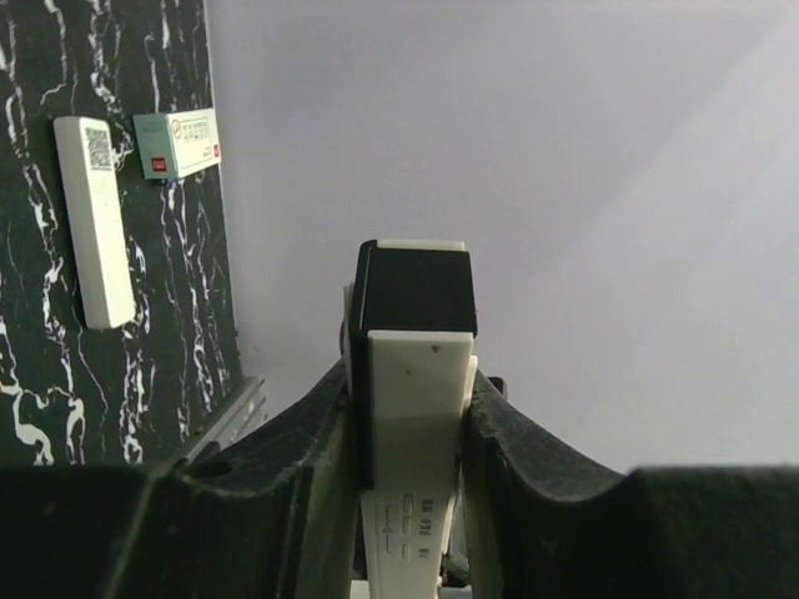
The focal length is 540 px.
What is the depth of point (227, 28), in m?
0.70
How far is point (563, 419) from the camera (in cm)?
81.6
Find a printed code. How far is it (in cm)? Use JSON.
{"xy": [99, 149], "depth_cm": 38.0}
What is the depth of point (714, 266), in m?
0.74
